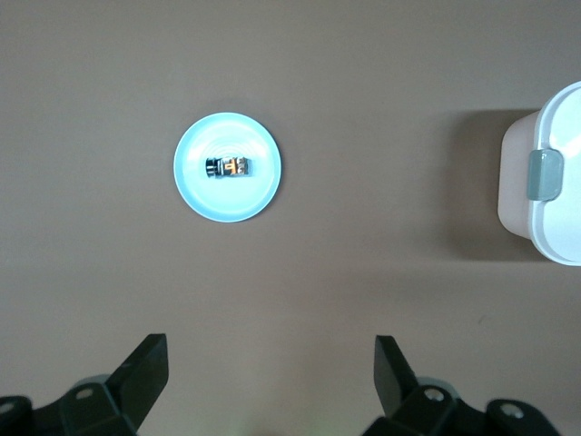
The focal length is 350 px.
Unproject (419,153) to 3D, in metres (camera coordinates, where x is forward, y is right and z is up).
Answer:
(0.596, 0.215, 0.115)

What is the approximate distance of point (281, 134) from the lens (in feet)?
1.982

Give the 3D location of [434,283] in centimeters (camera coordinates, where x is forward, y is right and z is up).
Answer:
(62.2, 25.0, -11.0)

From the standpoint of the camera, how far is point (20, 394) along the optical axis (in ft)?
2.262

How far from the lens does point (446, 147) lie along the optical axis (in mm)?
592

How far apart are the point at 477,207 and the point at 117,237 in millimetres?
641

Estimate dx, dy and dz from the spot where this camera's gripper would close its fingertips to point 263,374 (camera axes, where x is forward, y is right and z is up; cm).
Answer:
(49.6, -4.5, -22.5)

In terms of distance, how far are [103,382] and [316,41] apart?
0.595 meters

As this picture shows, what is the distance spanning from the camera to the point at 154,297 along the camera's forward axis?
65.1cm

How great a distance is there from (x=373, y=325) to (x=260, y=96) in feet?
1.477

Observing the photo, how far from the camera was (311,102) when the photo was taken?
0.595m

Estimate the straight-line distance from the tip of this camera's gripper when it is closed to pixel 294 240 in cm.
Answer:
46.2

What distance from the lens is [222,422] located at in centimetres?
67.6

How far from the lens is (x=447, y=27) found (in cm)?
56.9

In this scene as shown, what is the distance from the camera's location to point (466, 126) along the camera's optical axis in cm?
58.7

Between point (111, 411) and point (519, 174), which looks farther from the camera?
point (519, 174)

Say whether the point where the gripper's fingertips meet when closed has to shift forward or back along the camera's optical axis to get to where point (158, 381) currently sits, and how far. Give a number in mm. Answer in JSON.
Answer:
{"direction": "back", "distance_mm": 23}

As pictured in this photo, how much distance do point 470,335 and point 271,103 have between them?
543 millimetres

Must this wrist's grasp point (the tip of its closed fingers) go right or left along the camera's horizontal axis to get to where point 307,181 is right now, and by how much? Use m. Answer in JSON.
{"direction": "right", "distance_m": 0.034}

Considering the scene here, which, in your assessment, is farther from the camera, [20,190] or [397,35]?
[20,190]

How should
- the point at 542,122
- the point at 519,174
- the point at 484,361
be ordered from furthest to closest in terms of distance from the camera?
the point at 484,361
the point at 519,174
the point at 542,122

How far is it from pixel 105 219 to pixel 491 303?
711 mm

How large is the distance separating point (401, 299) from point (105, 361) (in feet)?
1.876

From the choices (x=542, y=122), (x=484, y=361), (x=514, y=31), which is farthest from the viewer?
(x=484, y=361)

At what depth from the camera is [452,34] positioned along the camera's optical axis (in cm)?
57.0

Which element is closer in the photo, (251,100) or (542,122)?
(542,122)

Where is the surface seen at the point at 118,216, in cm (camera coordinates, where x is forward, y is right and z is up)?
(63.6, -31.7, 1.0)
